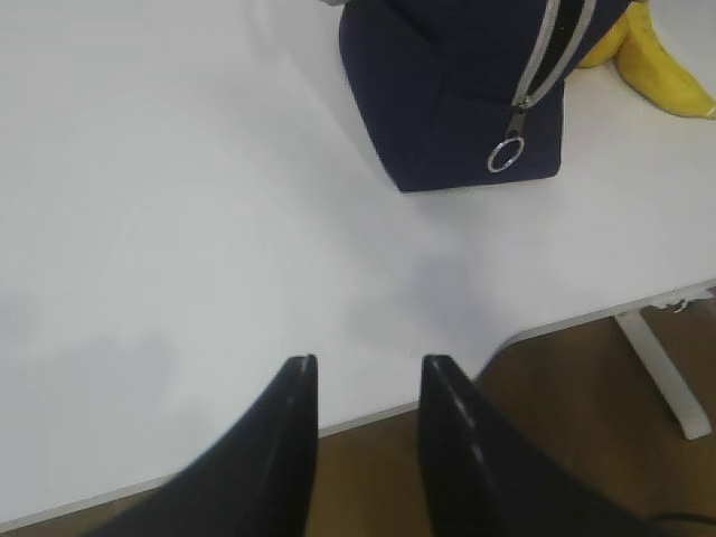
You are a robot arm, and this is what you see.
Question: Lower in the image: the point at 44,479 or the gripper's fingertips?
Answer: The point at 44,479.

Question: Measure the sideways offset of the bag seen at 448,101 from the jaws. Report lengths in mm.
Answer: Right 57 mm.

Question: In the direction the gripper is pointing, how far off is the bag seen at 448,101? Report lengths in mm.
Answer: 287 mm.

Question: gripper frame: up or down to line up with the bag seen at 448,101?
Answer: Up.

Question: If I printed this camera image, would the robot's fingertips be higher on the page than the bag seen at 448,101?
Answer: No.

